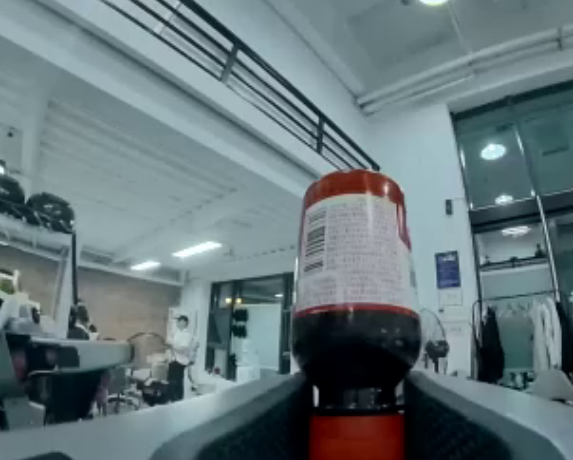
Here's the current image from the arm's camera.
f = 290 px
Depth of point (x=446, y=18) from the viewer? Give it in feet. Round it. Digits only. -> 12
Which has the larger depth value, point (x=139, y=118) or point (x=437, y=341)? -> point (x=437, y=341)
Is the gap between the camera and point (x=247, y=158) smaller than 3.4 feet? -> nope
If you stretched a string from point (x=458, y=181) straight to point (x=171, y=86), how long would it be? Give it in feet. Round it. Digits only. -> 12
